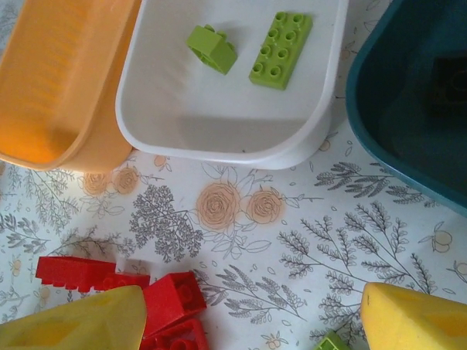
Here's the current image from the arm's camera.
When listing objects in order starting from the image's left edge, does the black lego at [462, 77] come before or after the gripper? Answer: After.
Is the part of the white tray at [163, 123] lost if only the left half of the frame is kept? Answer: No.
